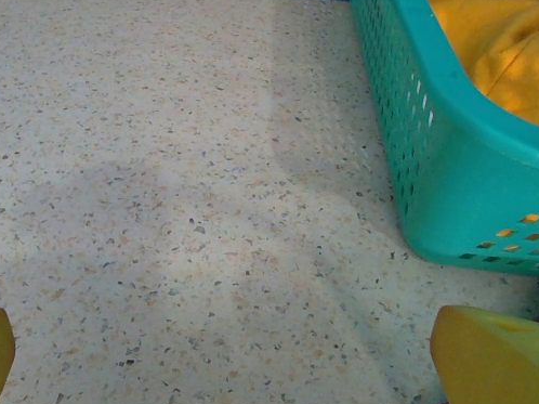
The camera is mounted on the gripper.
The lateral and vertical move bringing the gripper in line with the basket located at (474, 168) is 8 centimetres to the right and 1 centimetre up.
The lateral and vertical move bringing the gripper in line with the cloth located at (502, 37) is 13 centimetres to the right and 4 centimetres up.
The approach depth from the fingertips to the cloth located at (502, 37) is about 13 centimetres.
